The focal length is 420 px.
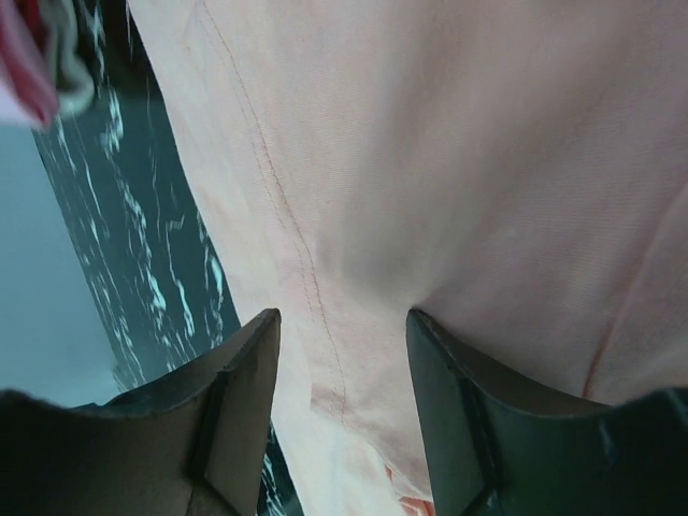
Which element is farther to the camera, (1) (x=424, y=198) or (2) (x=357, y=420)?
(2) (x=357, y=420)

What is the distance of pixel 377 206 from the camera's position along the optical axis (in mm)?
139

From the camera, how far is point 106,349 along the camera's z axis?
2.177 ft

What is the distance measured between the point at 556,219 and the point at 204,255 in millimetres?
208

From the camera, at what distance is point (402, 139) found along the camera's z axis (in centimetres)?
12.3

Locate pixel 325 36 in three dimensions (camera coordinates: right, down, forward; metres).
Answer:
(-0.007, -0.068, 0.125)

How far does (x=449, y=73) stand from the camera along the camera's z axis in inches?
4.13

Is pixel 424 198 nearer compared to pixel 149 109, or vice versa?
pixel 424 198

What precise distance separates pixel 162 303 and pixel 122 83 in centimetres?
17.9

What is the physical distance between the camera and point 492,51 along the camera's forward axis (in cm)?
9.5

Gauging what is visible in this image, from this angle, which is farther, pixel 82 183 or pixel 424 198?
pixel 82 183

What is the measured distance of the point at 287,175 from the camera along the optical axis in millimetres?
166

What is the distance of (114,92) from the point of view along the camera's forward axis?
0.256 metres

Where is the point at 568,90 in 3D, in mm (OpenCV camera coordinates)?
(47, -37, 89)

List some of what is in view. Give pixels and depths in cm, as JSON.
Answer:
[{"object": "hem", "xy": [328, 407], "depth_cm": 21.1}]

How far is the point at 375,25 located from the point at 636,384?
0.114 metres

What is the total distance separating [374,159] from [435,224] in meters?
0.028

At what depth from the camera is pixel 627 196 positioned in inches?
3.57
